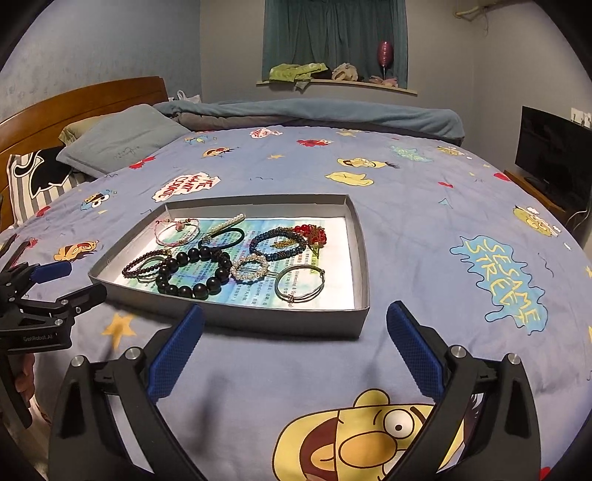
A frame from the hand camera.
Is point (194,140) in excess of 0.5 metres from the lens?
yes
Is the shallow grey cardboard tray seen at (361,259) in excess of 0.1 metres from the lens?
yes
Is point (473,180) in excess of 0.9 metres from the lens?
no
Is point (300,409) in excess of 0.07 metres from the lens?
yes
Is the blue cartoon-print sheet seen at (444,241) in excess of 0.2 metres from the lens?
yes
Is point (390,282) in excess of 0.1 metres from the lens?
yes
